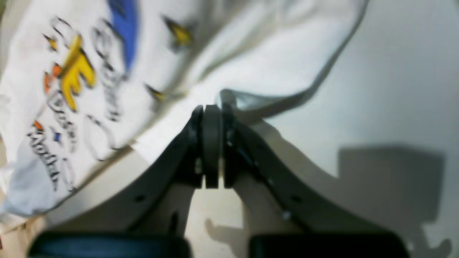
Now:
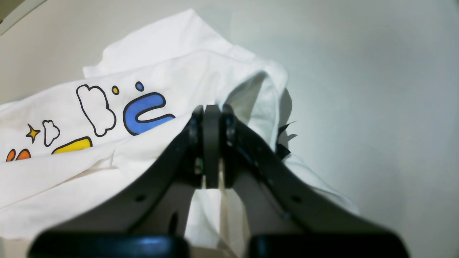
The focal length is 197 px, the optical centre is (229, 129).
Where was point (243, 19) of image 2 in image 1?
out of view
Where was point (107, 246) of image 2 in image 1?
on the gripper
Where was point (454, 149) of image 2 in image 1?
out of view
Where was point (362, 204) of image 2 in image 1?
out of view
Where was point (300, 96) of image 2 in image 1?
out of view
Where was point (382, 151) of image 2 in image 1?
out of view
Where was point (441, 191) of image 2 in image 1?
out of view
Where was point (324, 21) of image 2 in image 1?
out of view
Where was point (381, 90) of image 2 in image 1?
out of view
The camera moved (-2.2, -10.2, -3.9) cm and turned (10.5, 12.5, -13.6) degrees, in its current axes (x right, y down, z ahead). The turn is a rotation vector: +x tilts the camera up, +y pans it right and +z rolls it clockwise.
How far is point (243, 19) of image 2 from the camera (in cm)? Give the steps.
Same point in image 1: out of view, so can't triangulate
Estimated depth ≈ 23.3 cm
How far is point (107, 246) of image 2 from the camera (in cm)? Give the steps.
Same point in image 1: it moves with the camera, so can't triangulate
Estimated depth ≈ 3.6 cm
